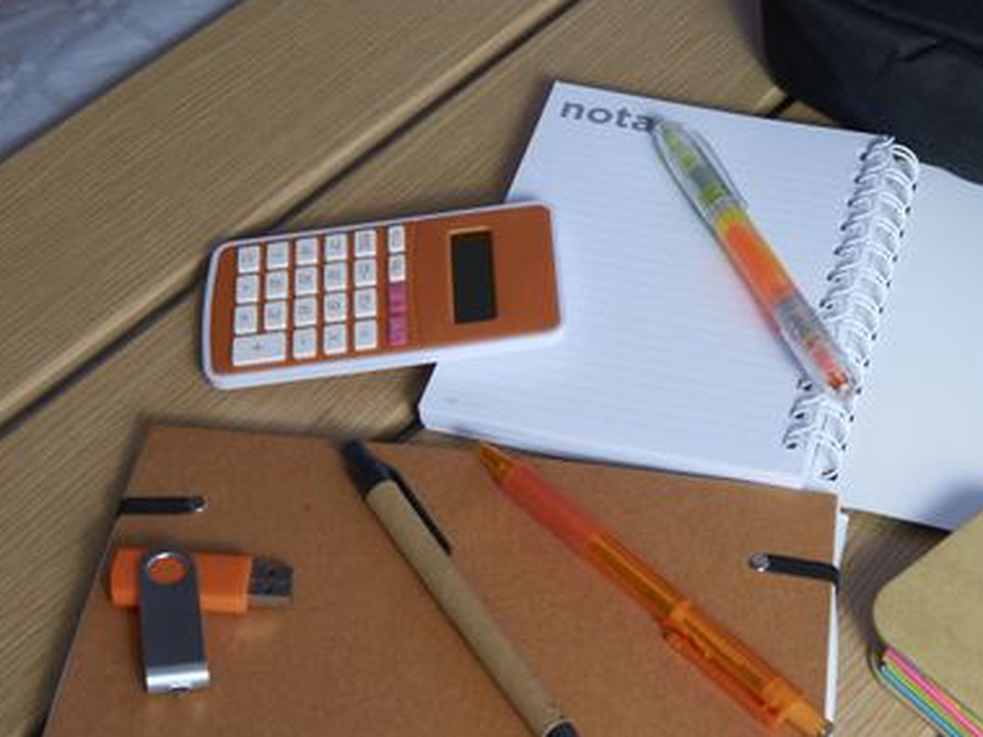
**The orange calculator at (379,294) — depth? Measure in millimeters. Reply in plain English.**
From the lens, the orange calculator at (379,294) is about 763 millimetres away.

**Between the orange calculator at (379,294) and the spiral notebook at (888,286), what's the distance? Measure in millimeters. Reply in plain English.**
From the orange calculator at (379,294) to the spiral notebook at (888,286) it is 173 millimetres.

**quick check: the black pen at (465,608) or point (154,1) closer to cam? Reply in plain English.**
For the black pen at (465,608) versus point (154,1), closer to the camera is the black pen at (465,608).

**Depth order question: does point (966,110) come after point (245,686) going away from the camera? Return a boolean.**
True

